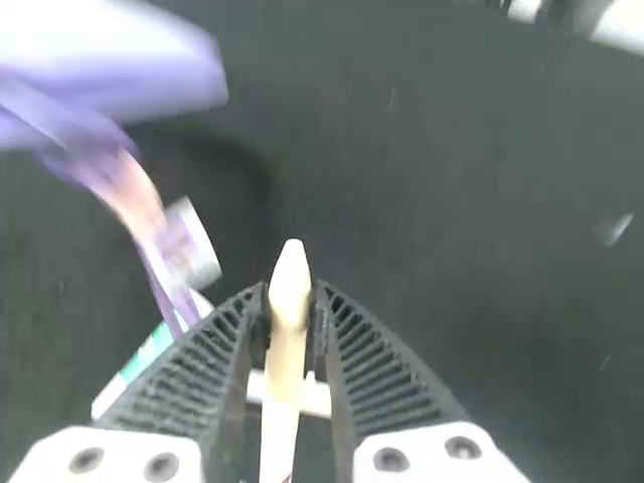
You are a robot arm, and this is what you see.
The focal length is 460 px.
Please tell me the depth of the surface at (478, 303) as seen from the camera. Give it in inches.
11.6
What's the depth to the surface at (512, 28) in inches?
14.4
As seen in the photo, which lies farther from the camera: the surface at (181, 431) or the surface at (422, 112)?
surface at (422, 112)
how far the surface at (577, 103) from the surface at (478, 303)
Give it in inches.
7.0
